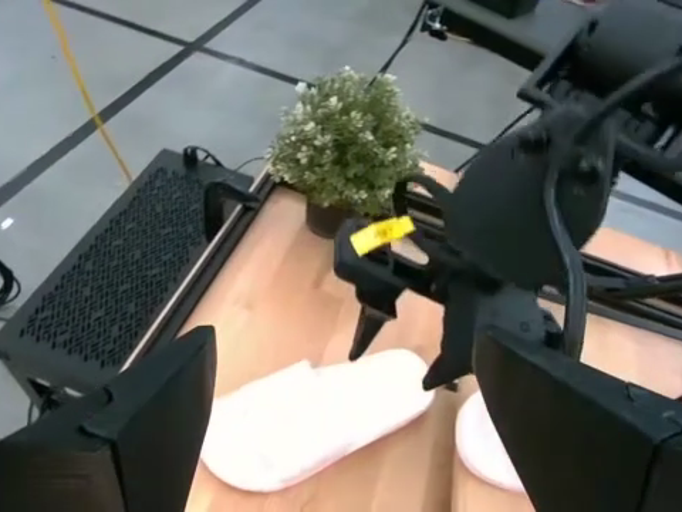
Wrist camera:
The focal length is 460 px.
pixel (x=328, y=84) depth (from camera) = 526 mm.
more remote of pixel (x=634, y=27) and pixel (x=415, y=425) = Pixel (x=415, y=425).
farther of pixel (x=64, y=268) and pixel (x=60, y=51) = Pixel (x=60, y=51).
